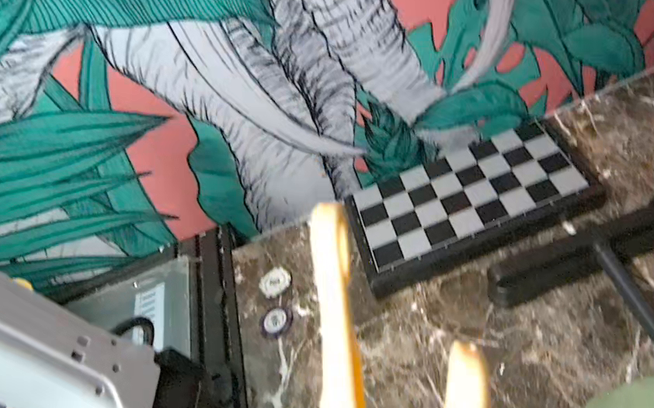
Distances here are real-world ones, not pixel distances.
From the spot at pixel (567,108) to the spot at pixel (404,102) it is 10.5 inches.
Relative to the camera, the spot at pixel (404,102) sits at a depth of 26.9 inches.
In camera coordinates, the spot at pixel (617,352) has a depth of 17.9 inches.
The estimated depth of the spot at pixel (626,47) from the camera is 27.4 inches.
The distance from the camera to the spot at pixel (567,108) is 29.3 inches.
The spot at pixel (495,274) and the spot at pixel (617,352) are 5.0 inches apart.
